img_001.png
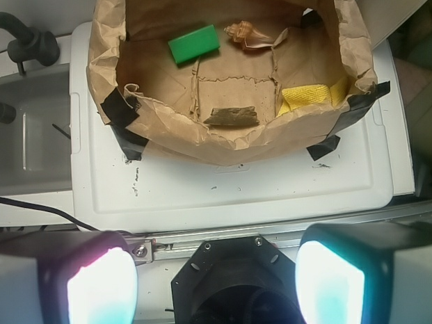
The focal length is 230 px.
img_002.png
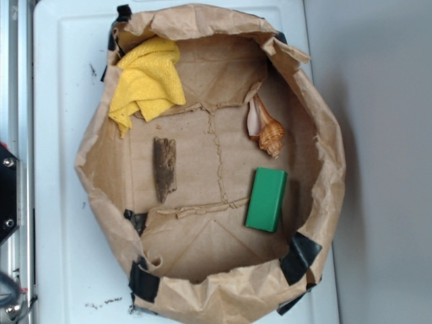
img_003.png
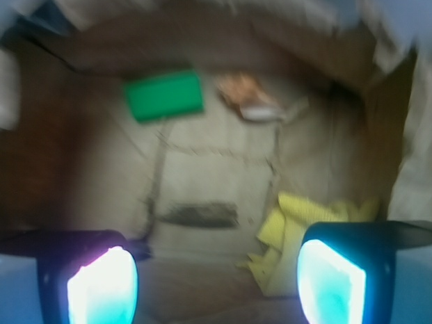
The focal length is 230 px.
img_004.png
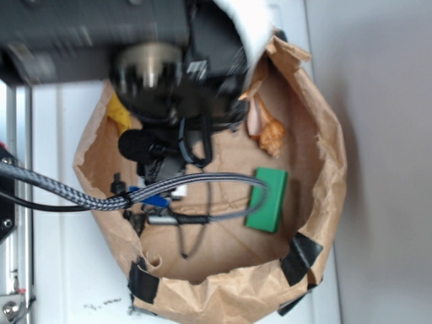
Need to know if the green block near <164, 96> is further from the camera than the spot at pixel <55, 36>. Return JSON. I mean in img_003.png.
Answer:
{"estimate": true}
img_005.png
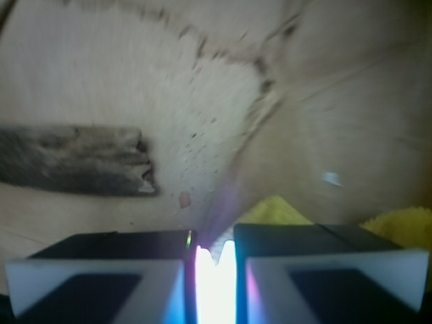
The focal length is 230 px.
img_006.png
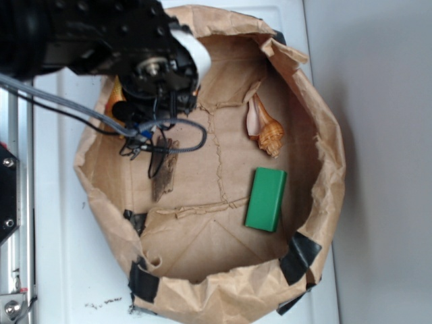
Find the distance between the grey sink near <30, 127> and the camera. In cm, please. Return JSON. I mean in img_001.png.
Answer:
{"estimate_cm": 30.5}
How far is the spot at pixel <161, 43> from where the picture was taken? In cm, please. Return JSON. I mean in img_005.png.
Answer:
{"estimate_cm": 7.8}
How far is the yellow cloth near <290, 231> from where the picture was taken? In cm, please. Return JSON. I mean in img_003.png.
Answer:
{"estimate_cm": 18.6}
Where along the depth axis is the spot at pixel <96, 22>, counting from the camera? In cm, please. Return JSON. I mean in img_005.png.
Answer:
{"estimate_cm": 7.6}
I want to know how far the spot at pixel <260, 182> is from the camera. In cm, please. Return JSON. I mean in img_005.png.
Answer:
{"estimate_cm": 8.4}
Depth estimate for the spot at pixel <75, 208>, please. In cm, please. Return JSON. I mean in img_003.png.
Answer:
{"estimate_cm": 19.8}
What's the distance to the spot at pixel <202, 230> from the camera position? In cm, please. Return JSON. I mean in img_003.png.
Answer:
{"estimate_cm": 20.4}
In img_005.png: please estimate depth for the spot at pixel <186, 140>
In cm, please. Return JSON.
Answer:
{"estimate_cm": 8.2}
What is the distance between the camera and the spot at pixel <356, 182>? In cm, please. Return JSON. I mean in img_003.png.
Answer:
{"estimate_cm": 19.9}
